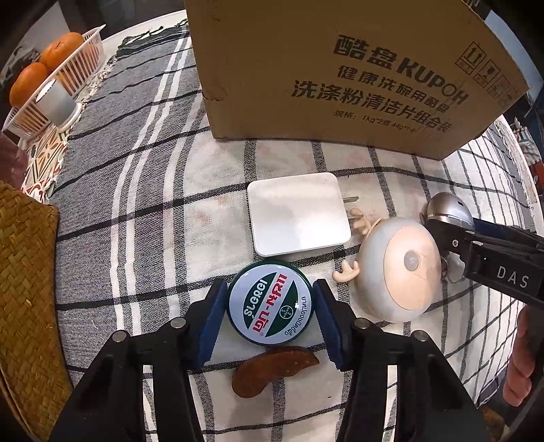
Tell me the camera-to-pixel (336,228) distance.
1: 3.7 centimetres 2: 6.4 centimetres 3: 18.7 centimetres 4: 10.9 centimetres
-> 4
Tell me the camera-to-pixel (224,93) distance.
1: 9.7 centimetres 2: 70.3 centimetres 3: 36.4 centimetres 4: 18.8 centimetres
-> 1
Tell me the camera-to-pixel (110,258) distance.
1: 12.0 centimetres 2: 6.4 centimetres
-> 1
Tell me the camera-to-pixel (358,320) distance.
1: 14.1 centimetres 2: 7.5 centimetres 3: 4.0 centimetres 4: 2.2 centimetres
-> 2
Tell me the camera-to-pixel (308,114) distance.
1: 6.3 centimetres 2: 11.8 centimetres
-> 2
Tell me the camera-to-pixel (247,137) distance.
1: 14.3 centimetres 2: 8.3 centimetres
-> 1
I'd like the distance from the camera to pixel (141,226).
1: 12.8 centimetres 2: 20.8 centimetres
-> 1
